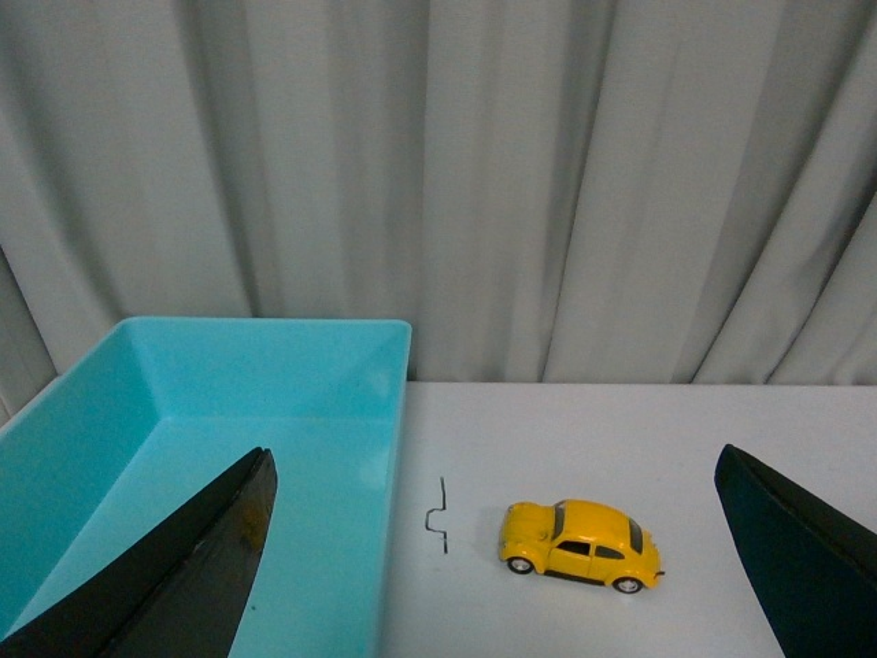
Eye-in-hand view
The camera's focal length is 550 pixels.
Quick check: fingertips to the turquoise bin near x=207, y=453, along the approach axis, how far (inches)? Approx. 10.7 in.
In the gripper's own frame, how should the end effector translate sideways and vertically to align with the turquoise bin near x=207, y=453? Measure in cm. Left by 20.2 cm; down by 24.4 cm.
